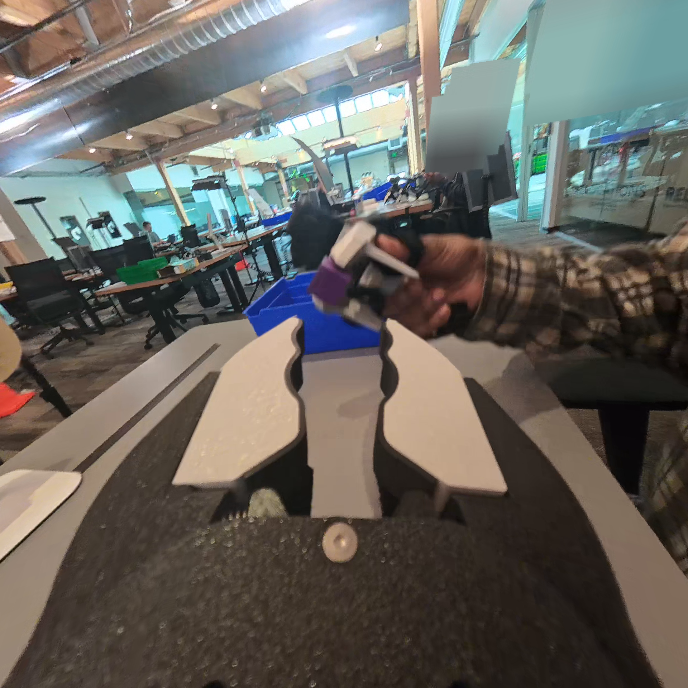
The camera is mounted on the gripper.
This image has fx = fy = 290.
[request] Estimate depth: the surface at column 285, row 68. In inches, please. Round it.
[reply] I'd say 137 inches.
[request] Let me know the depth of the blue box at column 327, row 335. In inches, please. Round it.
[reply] Approximately 20 inches.
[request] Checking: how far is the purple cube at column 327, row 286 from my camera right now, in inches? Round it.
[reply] Its depth is about 7 inches.
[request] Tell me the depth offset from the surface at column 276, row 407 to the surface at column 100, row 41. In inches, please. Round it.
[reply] 129 inches farther.
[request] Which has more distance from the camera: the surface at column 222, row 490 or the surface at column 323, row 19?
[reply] The surface at column 323, row 19, by depth.
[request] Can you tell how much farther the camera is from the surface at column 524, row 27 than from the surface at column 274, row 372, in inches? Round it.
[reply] Estimated 146 inches.
